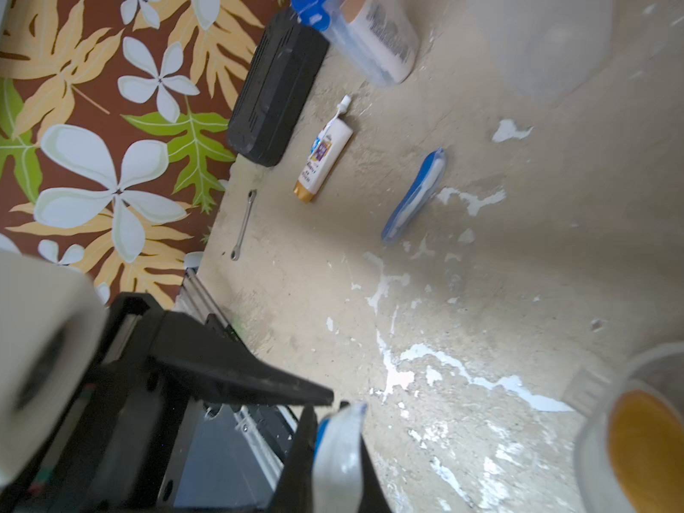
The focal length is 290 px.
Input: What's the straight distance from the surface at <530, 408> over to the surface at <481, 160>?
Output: approx. 20.5 cm
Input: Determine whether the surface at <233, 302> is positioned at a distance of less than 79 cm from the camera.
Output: yes
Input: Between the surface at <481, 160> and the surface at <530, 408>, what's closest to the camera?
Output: the surface at <530, 408>
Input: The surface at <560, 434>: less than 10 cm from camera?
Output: no
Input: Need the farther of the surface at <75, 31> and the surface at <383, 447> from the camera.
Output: the surface at <75, 31>
